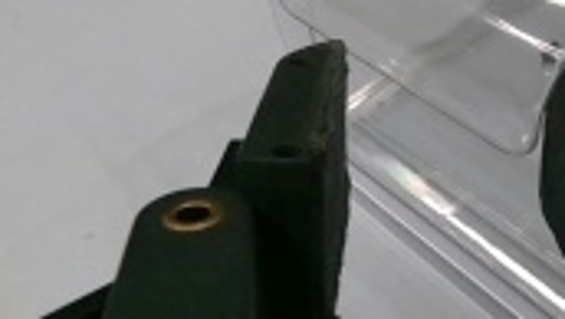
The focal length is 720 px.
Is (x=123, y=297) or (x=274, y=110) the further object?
(x=274, y=110)

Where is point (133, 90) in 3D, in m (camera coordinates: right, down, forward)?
(-0.055, -0.027, 0.280)

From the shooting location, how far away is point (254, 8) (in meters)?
0.298

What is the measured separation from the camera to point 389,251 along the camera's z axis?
20.6 cm

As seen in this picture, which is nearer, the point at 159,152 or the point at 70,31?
the point at 159,152

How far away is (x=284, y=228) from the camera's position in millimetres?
81

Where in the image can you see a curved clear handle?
(435, 34)

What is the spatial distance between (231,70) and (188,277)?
0.693 feet

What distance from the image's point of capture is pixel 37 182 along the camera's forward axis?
0.258 m

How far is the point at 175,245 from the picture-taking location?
0.073m

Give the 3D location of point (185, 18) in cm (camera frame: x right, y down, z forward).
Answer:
(-4.0, -6.0, 30.4)

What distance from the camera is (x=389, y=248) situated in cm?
20.7

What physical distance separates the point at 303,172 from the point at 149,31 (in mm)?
238

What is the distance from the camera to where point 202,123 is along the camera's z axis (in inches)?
10.19

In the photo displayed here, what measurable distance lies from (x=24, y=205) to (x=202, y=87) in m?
0.071

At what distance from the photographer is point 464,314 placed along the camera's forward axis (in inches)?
7.41
